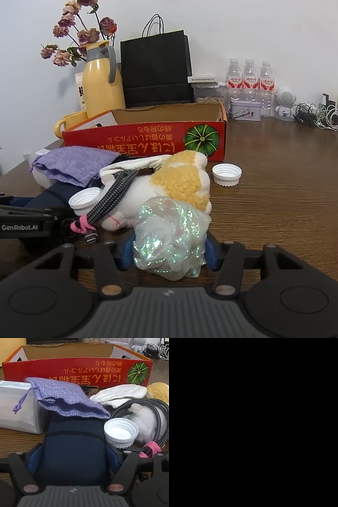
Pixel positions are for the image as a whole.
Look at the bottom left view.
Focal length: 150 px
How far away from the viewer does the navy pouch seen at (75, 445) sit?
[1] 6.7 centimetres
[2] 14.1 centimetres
[2] 14.1 centimetres
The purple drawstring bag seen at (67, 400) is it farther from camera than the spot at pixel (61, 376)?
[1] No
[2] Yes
[1] No
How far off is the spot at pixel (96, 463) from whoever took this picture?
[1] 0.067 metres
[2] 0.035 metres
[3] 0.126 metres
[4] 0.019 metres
[3] 0.126 metres
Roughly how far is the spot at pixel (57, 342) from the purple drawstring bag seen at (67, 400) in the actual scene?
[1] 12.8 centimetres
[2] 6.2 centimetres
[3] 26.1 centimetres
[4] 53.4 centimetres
[4] 53.4 centimetres
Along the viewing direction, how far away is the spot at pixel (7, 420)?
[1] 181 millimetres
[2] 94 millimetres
[1] 181 millimetres
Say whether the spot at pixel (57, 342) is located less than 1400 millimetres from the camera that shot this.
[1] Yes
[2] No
[1] Yes
